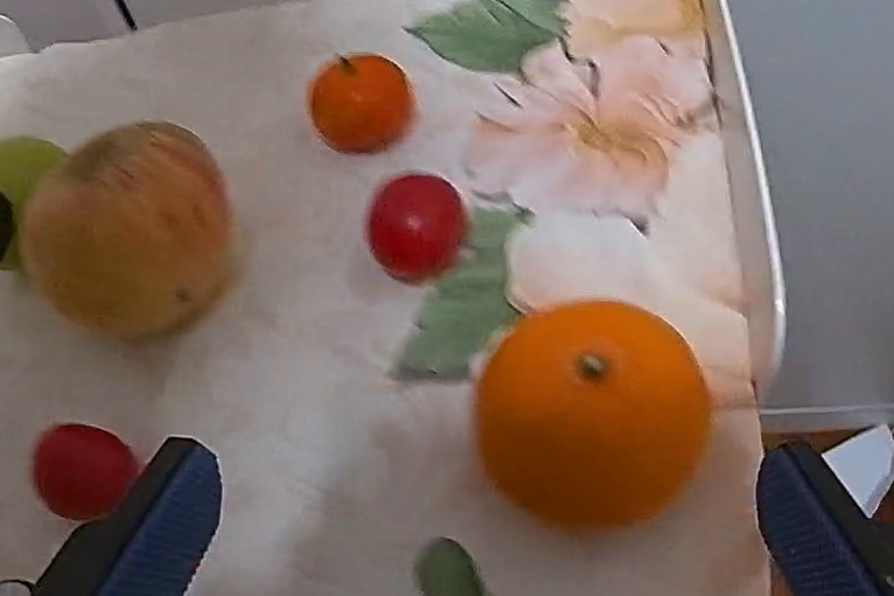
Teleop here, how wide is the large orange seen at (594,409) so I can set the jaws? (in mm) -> 53 mm
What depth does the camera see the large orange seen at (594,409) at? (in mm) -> 149 mm
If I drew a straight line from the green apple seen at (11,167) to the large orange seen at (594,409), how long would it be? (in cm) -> 22.6 cm
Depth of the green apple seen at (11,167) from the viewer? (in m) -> 0.227 m
